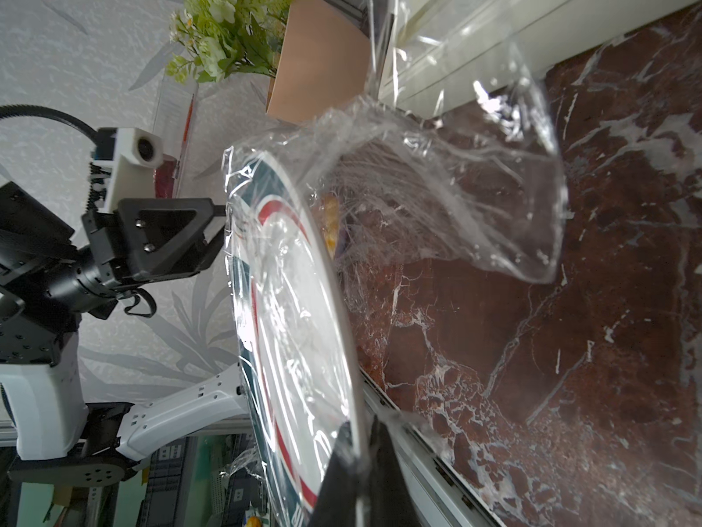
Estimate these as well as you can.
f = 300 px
Find the depth of the surface at (571, 199). Measure in centimeters. Just the number. -> 20.8
What's the depth to the surface at (444, 332)? Measure in centimeters. Just the number. -> 30.4
Estimate how far from the lens the surface at (609, 302) is. Measure in centimeters. Just the number. -> 17.8
Which one is more distant from the lens: the surface at (564, 319) or the surface at (686, 319)? -> surface at (564, 319)
Is the surface at (257, 320) farther from the camera than the surface at (510, 378), or is it the other way around? -> surface at (510, 378)
Between the surface at (444, 332) and the surface at (510, 378), what's the distance? Measure in centimeters. Just the number. -> 8.2
distance the surface at (571, 199) and the surface at (564, 319)
Measure in centimeters. Just the number. -> 8.0
